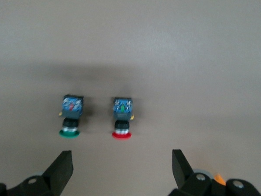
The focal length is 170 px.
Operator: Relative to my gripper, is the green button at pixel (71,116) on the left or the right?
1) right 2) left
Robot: 2
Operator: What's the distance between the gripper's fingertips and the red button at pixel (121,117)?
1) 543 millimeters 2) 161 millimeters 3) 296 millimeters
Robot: 2
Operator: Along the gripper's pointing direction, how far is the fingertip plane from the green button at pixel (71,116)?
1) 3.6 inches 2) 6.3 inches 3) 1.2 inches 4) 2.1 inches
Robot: 2
